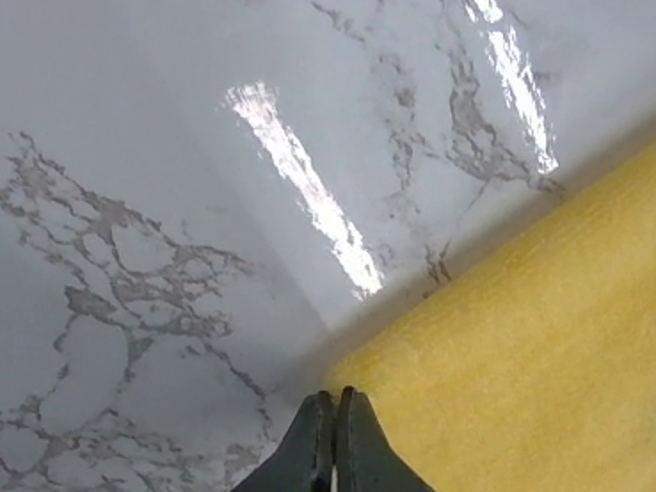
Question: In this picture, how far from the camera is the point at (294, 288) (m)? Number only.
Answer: 0.148

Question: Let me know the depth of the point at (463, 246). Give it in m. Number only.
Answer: 0.164

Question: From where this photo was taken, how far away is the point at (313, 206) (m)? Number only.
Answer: 0.146

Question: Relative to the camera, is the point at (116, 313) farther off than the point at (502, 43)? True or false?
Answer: False

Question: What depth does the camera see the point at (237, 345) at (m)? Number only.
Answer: 0.145

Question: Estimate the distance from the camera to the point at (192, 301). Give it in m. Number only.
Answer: 0.139

